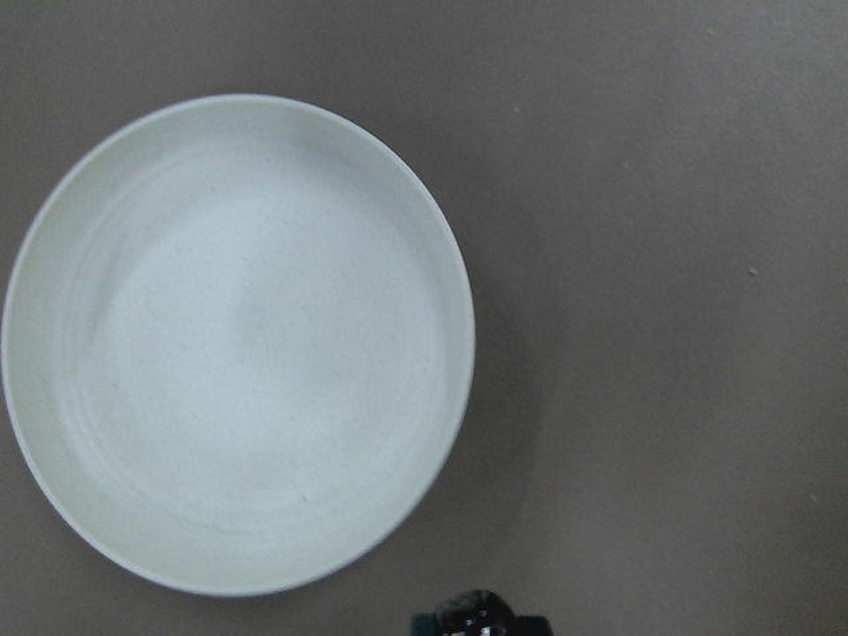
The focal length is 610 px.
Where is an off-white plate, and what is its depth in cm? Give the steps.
Location: (240, 317)
Opposite edges: (237, 96), (237, 594)
Size in pixels = 594 - 96 = 498 px
Real size ≈ 20.1 cm
Depth = focal length × real size / size in pixels = 610 × 20.1 / 498 = 24.6 cm
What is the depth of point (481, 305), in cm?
26.5
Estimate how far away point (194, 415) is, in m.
0.270
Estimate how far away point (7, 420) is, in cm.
28.3
